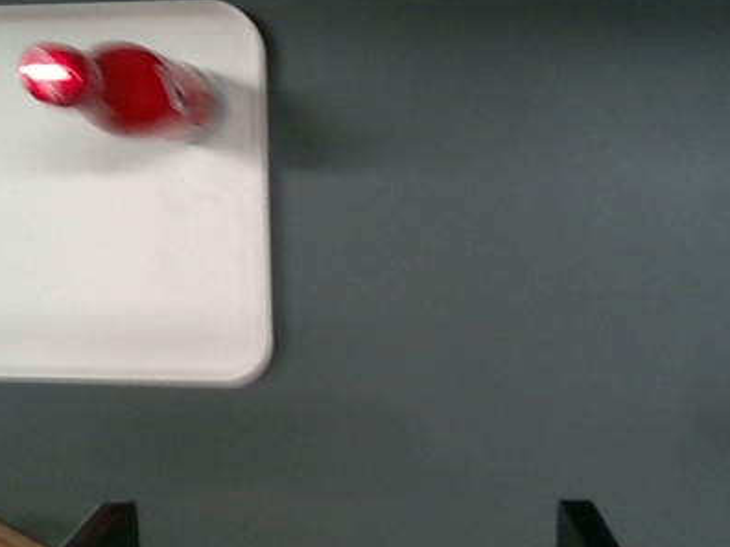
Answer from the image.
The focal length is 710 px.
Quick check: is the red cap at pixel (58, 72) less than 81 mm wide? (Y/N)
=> Y.
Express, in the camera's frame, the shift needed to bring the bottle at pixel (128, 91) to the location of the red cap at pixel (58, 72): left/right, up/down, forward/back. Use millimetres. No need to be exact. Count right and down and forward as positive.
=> (-23, -1, -33)
